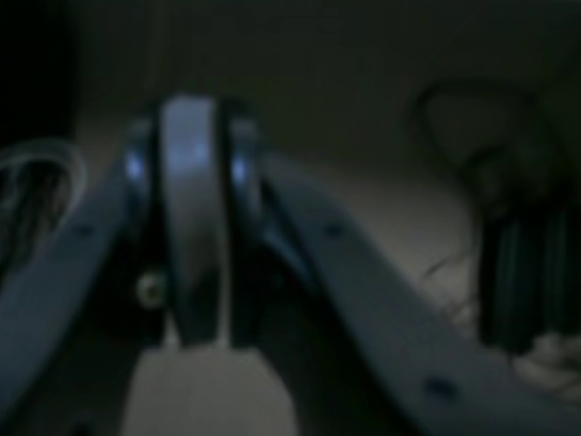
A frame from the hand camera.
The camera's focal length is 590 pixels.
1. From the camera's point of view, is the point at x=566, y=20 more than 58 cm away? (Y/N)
Y
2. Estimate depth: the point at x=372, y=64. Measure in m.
about 0.764 m
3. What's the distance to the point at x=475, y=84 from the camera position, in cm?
about 80.8 cm
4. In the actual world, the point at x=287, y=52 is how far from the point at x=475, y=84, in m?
about 0.262 m
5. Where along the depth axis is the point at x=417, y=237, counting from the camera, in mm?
about 796 mm
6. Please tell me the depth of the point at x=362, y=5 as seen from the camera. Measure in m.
about 0.755 m
